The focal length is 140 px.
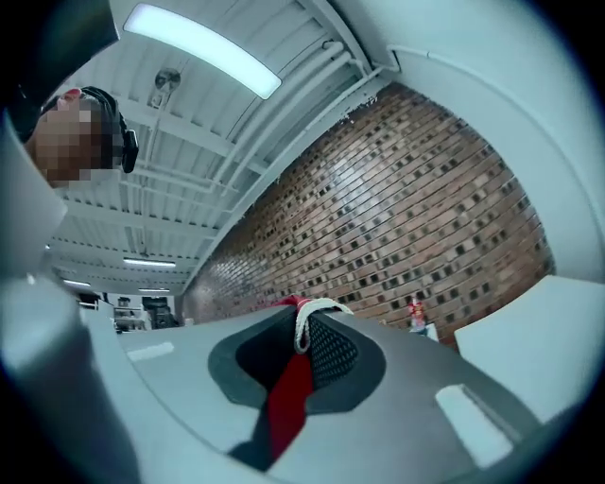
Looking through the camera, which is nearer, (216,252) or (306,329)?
(306,329)

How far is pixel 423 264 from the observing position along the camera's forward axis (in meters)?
0.617

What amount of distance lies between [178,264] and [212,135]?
385.8 centimetres

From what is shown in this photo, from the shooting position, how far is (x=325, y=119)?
1.169m

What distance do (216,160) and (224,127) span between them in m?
0.437

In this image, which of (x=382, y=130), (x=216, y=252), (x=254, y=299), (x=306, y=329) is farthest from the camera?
(x=216, y=252)

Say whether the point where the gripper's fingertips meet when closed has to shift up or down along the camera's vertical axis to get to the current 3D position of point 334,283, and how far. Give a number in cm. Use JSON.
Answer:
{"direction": "down", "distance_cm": 25.3}

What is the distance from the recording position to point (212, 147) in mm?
1152

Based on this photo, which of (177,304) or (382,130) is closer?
(382,130)

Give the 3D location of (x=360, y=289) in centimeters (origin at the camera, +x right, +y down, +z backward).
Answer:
(34.3, 31.7, -81.0)

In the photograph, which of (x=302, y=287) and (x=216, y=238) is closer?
(x=302, y=287)

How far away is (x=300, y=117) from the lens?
1343 mm

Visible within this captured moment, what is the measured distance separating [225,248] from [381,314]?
223.0cm

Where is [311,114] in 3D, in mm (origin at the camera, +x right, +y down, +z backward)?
(81, -1394, -1326)

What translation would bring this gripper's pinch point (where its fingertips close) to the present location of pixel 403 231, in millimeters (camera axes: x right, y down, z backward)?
(561, -90, -602)

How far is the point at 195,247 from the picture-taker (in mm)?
2952

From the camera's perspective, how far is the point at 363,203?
87.7cm

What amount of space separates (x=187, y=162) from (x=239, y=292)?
5.696 feet

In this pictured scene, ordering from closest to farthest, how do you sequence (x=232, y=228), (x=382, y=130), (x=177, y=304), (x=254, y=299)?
(x=382, y=130), (x=254, y=299), (x=232, y=228), (x=177, y=304)

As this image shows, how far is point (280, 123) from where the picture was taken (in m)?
1.356

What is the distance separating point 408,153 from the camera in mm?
708

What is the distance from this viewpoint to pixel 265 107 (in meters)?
0.943

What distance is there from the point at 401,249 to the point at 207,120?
6.527 feet

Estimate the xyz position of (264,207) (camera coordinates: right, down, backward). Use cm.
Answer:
(-45.4, -34.3, -156.9)

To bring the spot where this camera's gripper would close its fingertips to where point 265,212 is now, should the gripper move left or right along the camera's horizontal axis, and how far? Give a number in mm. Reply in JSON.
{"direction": "left", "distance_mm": 427}

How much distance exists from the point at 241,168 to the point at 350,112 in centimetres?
123.5

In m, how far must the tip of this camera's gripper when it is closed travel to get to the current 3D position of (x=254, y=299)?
1.561
